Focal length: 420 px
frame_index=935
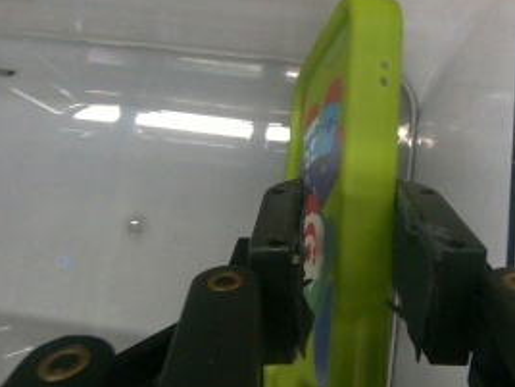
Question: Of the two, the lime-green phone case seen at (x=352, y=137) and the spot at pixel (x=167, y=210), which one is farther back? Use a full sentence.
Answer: Depth comparison of the lime-green phone case seen at (x=352, y=137) and the spot at pixel (x=167, y=210): the farther is the spot at pixel (x=167, y=210).

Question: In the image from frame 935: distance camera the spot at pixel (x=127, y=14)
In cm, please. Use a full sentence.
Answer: The z-distance from the camera to the spot at pixel (x=127, y=14) is 20.4 cm.

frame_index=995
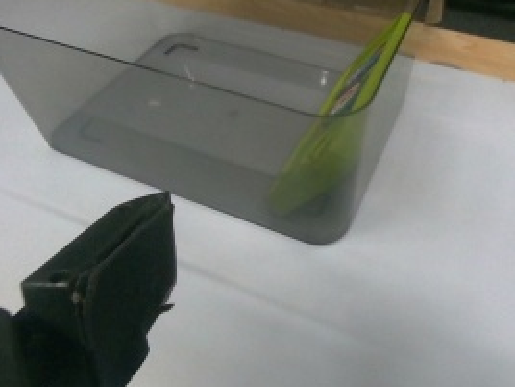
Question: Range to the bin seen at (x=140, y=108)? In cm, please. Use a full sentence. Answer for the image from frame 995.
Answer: Relative to the camera, the bin seen at (x=140, y=108) sits at a depth of 21.9 cm.

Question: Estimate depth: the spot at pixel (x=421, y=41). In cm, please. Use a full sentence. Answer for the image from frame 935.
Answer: The scene depth at the spot at pixel (x=421, y=41) is 17.9 cm.

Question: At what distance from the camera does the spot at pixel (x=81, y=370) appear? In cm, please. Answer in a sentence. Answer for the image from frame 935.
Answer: The distance between the camera and the spot at pixel (x=81, y=370) comes out to 5.8 cm.

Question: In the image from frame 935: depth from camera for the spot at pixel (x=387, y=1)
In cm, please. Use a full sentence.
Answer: The scene depth at the spot at pixel (x=387, y=1) is 9.8 cm.

